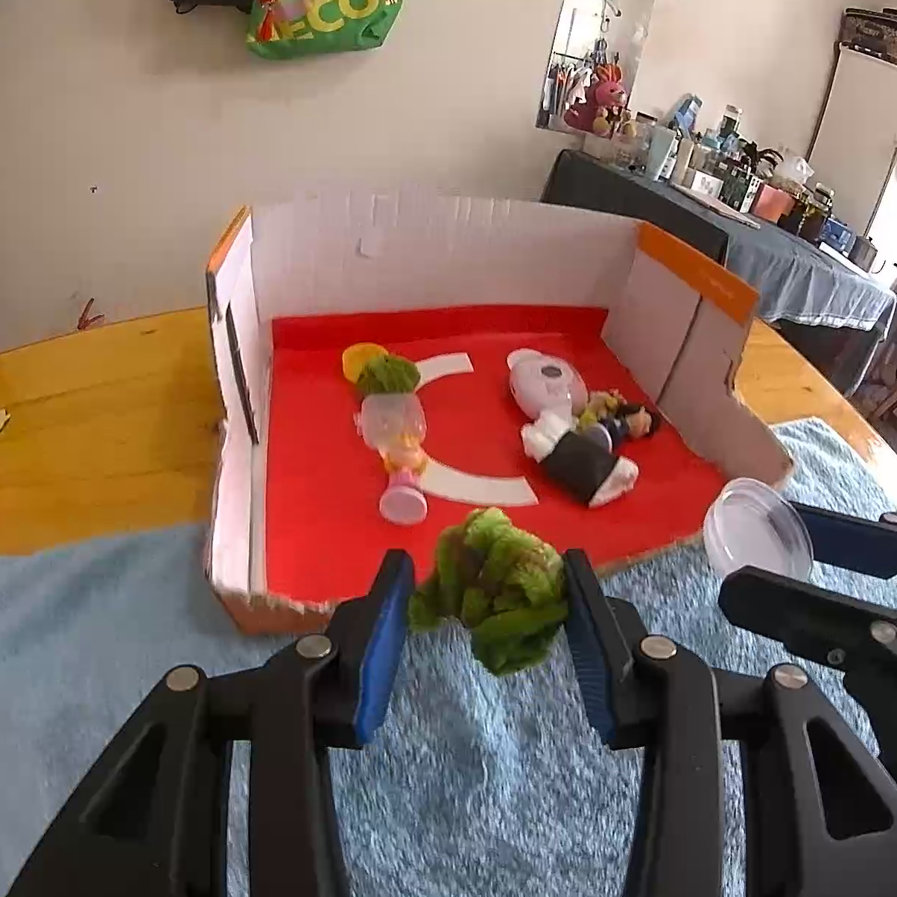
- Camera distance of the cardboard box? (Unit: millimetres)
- Approx. 285mm.
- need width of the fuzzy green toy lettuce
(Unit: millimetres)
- Approx. 35mm.
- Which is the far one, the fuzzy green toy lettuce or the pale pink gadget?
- The pale pink gadget.
